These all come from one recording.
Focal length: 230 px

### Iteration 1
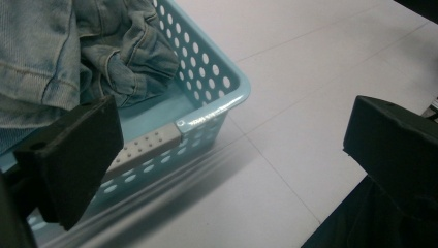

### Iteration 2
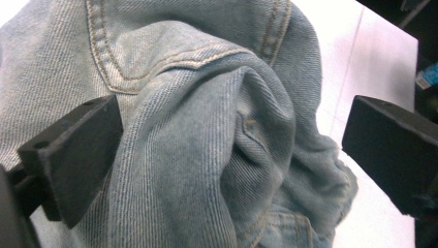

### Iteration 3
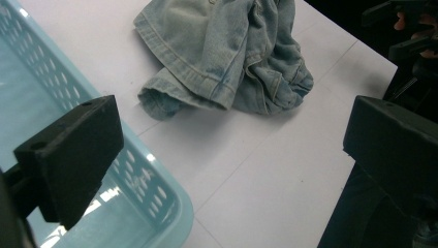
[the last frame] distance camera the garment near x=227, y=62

8.1 in from the camera.

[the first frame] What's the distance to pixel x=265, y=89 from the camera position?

11.0 in, roughly.

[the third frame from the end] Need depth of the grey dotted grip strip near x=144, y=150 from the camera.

The depth is 4.7 in.

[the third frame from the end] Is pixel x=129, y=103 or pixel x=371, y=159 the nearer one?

Pixel x=371, y=159 sits closer.

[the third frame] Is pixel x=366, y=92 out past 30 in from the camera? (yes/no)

no

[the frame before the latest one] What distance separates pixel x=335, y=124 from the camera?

9.3 in from the camera.

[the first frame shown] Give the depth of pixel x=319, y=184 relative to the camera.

Maybe 8.6 in.

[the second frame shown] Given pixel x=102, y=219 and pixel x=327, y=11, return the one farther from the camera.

Pixel x=327, y=11 is the farther one.

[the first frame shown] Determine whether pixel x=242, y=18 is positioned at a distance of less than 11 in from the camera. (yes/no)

no

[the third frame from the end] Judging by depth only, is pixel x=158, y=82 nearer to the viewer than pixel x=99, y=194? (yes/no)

no

